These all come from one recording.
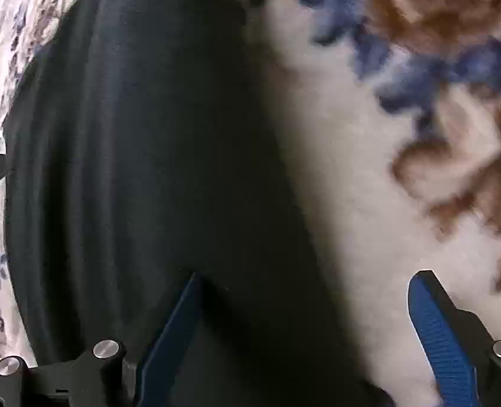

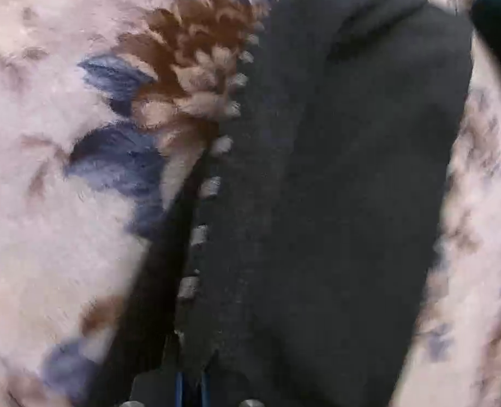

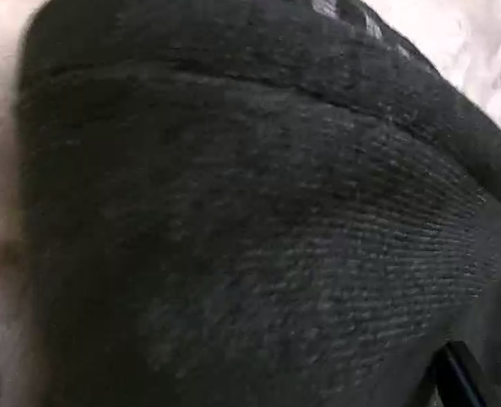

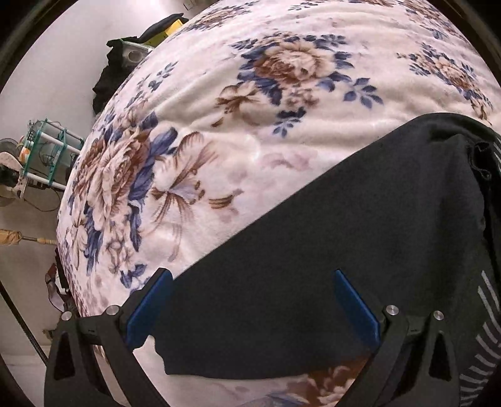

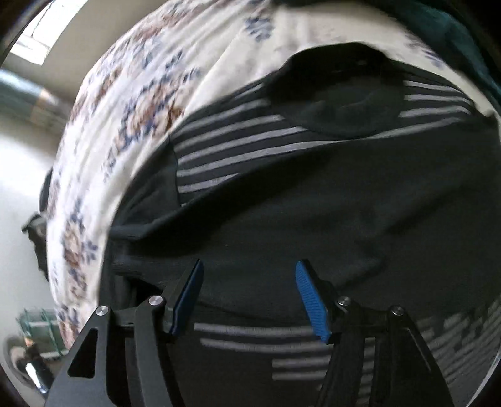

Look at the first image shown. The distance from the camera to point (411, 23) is 13.9 cm.
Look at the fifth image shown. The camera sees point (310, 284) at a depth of 8.3 cm.
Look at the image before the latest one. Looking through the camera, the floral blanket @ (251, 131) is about 18.1 cm away.
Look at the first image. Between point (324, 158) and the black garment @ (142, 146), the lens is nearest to the black garment @ (142, 146).
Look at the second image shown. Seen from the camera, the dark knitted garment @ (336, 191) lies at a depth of 18.8 cm.
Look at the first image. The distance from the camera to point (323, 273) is 17.5 cm.
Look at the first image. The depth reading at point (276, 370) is 13.4 cm.
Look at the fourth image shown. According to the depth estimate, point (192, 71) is 23.2 cm from the camera.
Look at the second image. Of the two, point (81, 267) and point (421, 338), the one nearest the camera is point (81, 267).
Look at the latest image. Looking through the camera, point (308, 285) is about 8.5 cm away.
